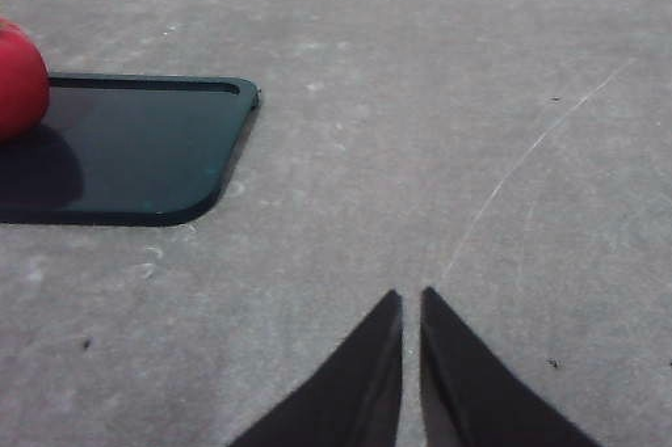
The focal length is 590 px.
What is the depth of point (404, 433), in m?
0.22
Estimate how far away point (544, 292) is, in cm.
28.2
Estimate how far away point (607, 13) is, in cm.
61.6
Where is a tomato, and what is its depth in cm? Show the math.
Position in the image: (11, 64)
Endpoints: (13, 24), (13, 136)
Apparent span = 136 - 24 = 112 px
Actual span: about 6.7 cm
Depth = focal length * actual span / apparent span = 590 * 6.7 / 112 = 35.3 cm
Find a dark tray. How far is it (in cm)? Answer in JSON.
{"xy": [127, 150], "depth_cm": 36.0}
